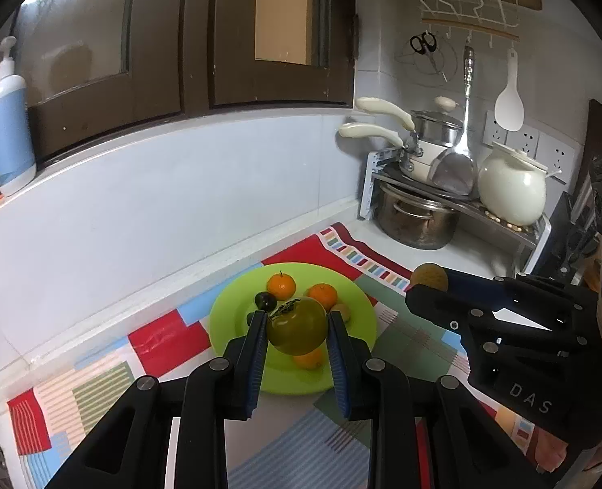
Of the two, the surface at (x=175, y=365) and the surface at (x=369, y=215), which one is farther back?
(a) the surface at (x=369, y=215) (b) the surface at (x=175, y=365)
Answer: (a)
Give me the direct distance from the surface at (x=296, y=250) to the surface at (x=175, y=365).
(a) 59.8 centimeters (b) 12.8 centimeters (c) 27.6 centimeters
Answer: (c)
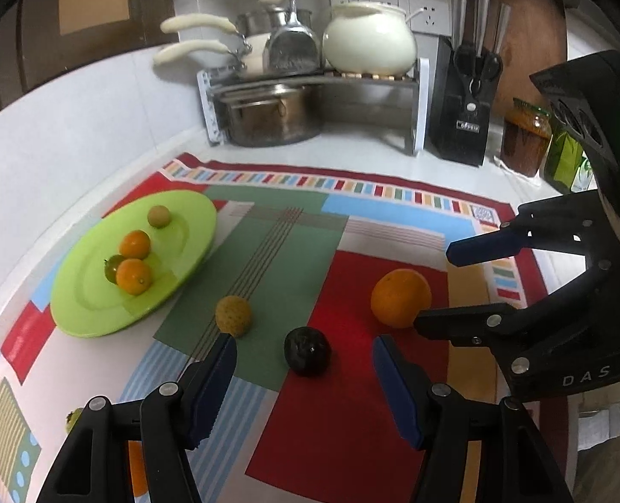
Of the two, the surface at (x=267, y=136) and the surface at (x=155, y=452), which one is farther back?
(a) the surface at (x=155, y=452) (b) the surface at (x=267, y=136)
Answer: (b)
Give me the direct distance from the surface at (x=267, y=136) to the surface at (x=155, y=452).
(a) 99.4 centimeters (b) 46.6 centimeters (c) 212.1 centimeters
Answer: (b)
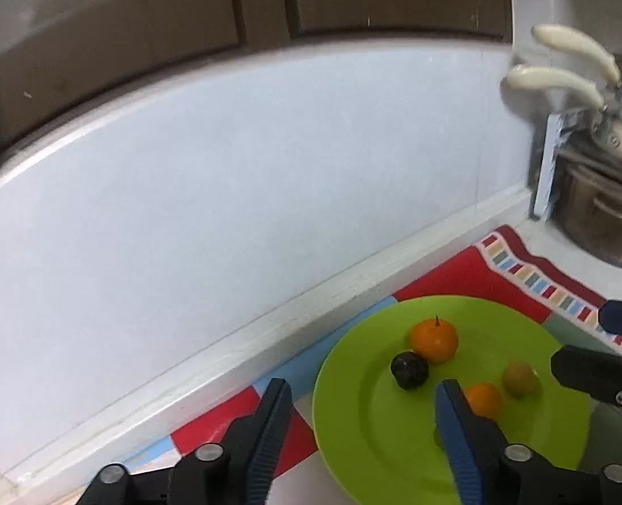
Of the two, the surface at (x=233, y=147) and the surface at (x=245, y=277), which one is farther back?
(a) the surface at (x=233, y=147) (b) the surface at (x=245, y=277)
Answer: (b)
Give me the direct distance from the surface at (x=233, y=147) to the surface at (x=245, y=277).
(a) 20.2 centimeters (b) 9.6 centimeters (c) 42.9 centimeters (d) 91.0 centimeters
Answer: (b)
